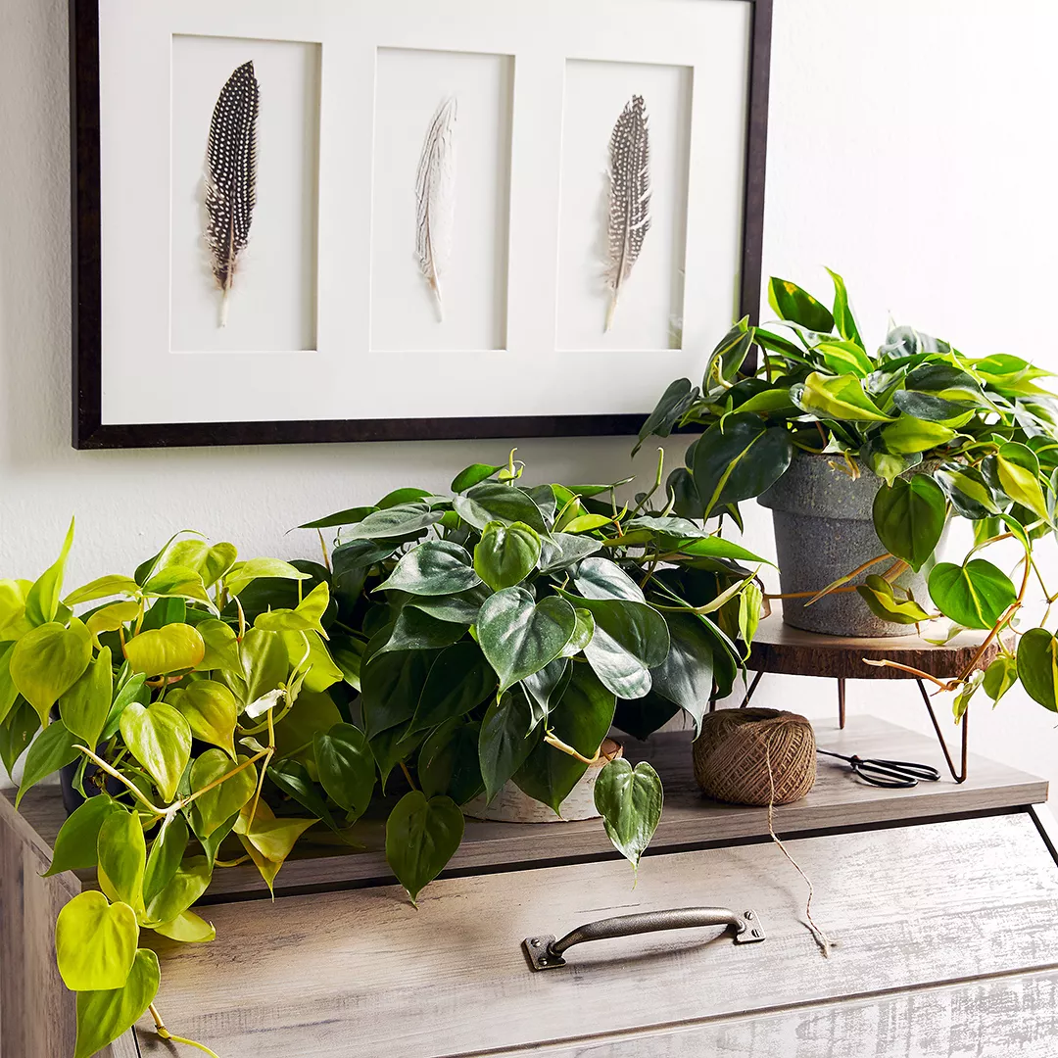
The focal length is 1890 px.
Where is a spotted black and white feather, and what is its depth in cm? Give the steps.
Pixel: (230, 176)
Edges: (220, 325), (246, 63)
Size in pixels = sqrt((246 - 220)^2 + (325 - 63)^2) = 263 px
Physical size ≈ 19.2 cm
Depth = focal length * physical size / size in pixels = 1890 * 19.2 / 263 = 138.0 cm
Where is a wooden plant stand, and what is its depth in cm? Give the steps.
Pixel: (854, 665)
Edges: (752, 647), (983, 668)
Size in pixels = sqrt((983 - 752)^2 + (668 - 647)^2) = 232 px
Physical size ≈ 16.7 cm
Depth = focal length * physical size / size in pixels = 1890 * 16.7 / 232 = 136.0 cm
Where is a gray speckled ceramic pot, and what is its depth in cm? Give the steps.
Pixel: (830, 545)
Edges: (800, 452), (855, 634)
Size in pixels = sqrt((855 - 800)^2 + (634 - 452)^2) = 190 px
Physical size ≈ 14.0 cm
Depth = focal length * physical size / size in pixels = 1890 * 14.0 / 190 = 139.3 cm
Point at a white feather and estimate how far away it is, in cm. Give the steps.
Pixel: (436, 198)
Edges: (438, 314), (445, 101)
Size in pixels = sqrt((445 - 438)^2 + (314 - 101)^2) = 213 px
Physical size ≈ 16.2 cm
Depth = focal length * physical size / size in pixels = 1890 * 16.2 / 213 = 143.7 cm
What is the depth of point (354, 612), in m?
1.350
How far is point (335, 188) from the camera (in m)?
1.404
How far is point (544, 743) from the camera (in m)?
1.252
